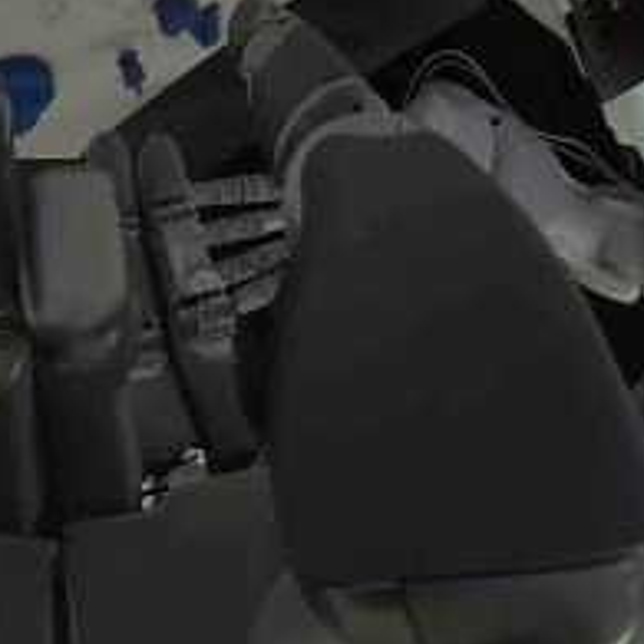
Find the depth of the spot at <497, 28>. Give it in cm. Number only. 123.1
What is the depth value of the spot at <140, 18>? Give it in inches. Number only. 8.3
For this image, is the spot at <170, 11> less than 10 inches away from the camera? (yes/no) yes
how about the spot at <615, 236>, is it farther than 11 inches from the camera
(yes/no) yes
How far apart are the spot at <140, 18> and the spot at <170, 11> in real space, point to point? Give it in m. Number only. 0.028
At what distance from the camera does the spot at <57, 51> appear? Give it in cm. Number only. 19.5
